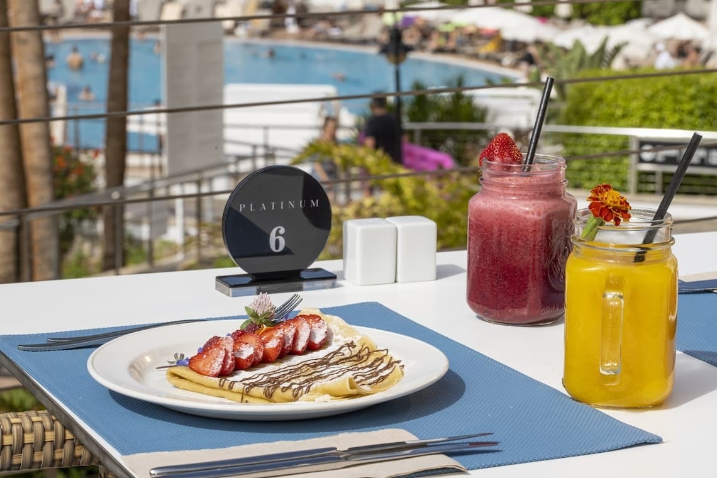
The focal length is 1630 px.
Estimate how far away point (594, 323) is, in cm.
111.4
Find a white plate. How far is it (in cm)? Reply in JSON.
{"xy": [168, 340], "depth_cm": 123.4}
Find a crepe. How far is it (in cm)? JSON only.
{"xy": [305, 371], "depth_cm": 115.9}
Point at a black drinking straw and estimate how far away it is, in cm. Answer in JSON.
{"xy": [670, 191], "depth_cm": 114.3}
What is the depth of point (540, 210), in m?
1.306
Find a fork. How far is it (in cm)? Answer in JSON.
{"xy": [114, 334], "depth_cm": 127.7}
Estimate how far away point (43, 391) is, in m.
1.155
